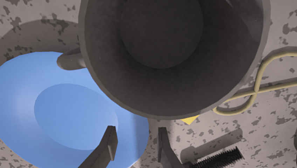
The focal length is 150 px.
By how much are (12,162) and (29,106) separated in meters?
0.14

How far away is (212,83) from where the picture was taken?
100 mm

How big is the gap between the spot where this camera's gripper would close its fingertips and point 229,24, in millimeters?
105

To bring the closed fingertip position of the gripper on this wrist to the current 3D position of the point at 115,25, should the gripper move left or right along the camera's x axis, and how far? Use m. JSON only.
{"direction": "left", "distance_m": 0.020}

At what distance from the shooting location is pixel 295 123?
20.6 cm

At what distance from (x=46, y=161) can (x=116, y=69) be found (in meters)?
0.22

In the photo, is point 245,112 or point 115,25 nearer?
point 115,25

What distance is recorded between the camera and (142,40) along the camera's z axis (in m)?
0.16

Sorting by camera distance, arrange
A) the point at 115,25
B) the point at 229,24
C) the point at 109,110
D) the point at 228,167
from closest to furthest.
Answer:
the point at 229,24, the point at 115,25, the point at 109,110, the point at 228,167

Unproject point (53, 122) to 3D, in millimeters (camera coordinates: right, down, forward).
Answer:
(-136, 54, 210)

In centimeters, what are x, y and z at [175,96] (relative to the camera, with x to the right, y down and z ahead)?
(2.0, 1.0, 11.1)

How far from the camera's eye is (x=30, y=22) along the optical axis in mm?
157

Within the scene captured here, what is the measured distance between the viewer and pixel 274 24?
15.1 cm

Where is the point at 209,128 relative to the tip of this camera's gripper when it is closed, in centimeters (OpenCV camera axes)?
(9.9, 2.5, 9.5)

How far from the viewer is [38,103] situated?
196mm

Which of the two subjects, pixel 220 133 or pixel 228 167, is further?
pixel 228 167

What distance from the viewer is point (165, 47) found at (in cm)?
16.0

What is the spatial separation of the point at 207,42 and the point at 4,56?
0.748 feet

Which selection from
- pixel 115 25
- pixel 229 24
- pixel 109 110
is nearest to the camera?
pixel 229 24

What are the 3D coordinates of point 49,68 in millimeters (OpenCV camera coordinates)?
(-111, -17, 164)

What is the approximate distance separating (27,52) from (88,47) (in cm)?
14.5

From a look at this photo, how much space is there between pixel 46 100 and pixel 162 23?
0.578 ft

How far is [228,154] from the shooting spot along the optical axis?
0.21 m

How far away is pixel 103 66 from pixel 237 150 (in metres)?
0.22

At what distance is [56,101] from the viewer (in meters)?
0.20

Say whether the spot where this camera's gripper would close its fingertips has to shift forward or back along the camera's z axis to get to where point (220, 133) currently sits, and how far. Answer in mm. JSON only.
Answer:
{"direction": "forward", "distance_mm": 98}

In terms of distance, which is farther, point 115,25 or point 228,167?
point 228,167
